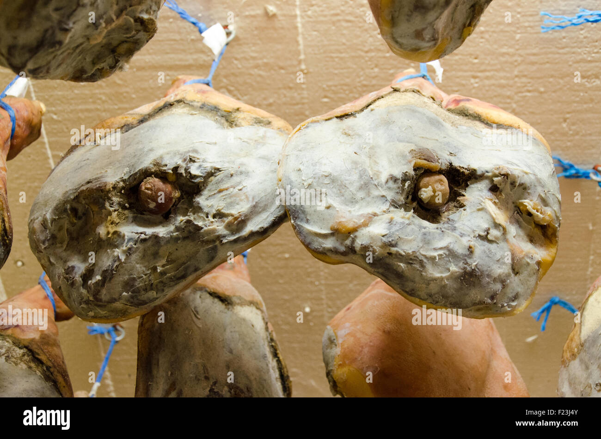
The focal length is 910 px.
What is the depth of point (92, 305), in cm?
91.0
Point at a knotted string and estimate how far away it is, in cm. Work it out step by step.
Position in the image: (108, 351)
Endpoints: (94, 397), (108, 325)
Span in pixels = √((108 - 94)² + (397 - 325)²) = 73 px
Real span ≈ 10.7 cm
Distance from the camera = focal length · real span / span in pixels = 910 · 10.7 / 73 = 133.4 cm
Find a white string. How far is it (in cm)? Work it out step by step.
Position in the image: (43, 132)
Endpoints: (30, 81), (53, 168)
Span in pixels = √((53 - 30)² + (168 - 81)²) = 90 px
Real span ≈ 13.1 cm
Distance from the camera = focal length · real span / span in pixels = 910 · 13.1 / 90 = 132.5 cm
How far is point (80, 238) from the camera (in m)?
0.93
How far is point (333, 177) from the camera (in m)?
0.86
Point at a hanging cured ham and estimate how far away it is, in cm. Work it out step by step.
Position in the image: (156, 201)
Endpoints: (50, 278), (278, 118)
Span in pixels = √((278 - 50)² + (278 - 118)²) = 279 px
Real span ≈ 27.7 cm
Distance from the camera = focal length · real span / span in pixels = 910 · 27.7 / 279 = 90.3 cm
